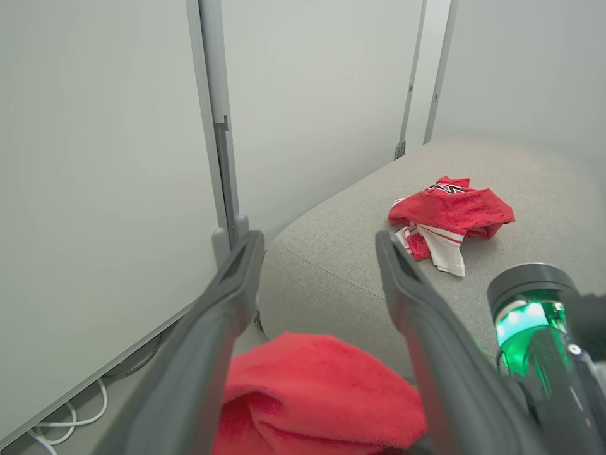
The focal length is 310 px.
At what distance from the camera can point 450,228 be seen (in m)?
0.409

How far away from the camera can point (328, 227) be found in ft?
1.854

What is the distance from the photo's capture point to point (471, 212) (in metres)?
0.412

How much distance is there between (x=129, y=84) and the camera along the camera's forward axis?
516 millimetres

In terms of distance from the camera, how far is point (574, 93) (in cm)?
99.3

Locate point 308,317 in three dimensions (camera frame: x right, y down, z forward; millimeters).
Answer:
(10, 151, 522)

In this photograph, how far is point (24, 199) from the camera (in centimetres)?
45.8

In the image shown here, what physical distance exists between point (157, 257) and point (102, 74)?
35.2cm

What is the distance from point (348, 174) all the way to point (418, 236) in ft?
2.589

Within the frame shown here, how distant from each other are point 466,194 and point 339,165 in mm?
767

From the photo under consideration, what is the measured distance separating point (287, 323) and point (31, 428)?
0.541 meters

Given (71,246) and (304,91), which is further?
(304,91)

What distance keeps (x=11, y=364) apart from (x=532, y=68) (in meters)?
1.652

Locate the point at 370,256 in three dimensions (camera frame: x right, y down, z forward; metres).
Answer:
(0.108, 0.047, 0.488)

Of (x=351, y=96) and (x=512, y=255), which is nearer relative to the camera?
(x=512, y=255)

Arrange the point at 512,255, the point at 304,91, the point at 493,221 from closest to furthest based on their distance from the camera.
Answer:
the point at 493,221, the point at 512,255, the point at 304,91

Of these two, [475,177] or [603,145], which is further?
[603,145]

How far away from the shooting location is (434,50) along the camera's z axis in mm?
1281

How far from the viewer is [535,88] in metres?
1.070

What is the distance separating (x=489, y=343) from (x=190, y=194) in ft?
1.995

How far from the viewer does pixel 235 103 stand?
691 millimetres

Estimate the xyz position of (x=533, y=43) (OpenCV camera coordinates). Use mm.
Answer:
(847, -677, 1019)

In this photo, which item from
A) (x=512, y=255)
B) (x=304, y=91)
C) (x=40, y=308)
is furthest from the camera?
(x=304, y=91)
